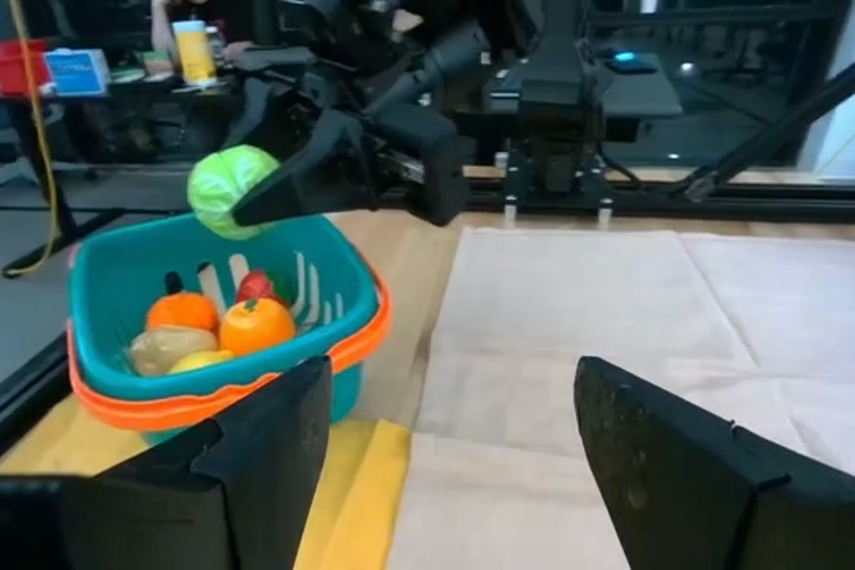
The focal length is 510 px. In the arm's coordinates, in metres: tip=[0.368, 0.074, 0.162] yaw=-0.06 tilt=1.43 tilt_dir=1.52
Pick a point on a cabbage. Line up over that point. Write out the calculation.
Cabbage: at (228, 189)
Going straight down, the gripper lands: below the picture
Error right in the picture ≈ -0.104 m
Error up in the picture ≈ 0.169 m
Picture right, in the arm's axes = (cos(yaw), sin(yaw)) = (cos(-0.06), sin(-0.06)) = (0.998, -0.060)
Picture up, in the arm's axes = (-sin(yaw), cos(yaw)) = (0.060, 0.998)
Move = error right × picture right + error up × picture up = -0.104 × (0.998, -0.060) + 0.169 × (0.060, 0.998) = (-0.094, 0.175) m
Target = tip + move = (0.368, 0.074) + (-0.094, 0.175) = (0.274, 0.249) m
Distance to move = √((-0.094)² + 0.175²) = 0.199 m
Lined up before the move (within 0.02 m)? 0.199 ≥ 0.02, so no
